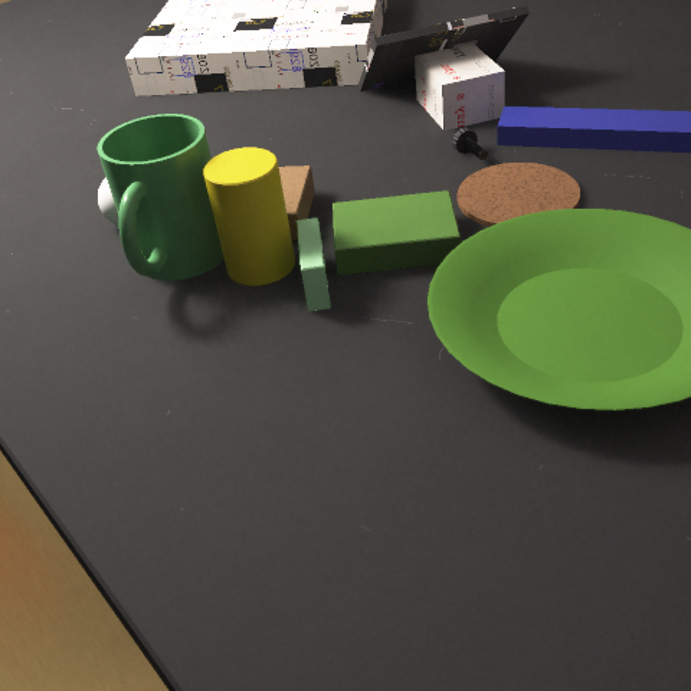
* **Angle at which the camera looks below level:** 40°
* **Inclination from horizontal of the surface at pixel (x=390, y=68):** 44°
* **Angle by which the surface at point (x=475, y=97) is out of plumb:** 0°
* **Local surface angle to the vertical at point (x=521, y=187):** 90°
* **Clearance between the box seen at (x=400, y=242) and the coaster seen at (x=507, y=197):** 0.4 inches
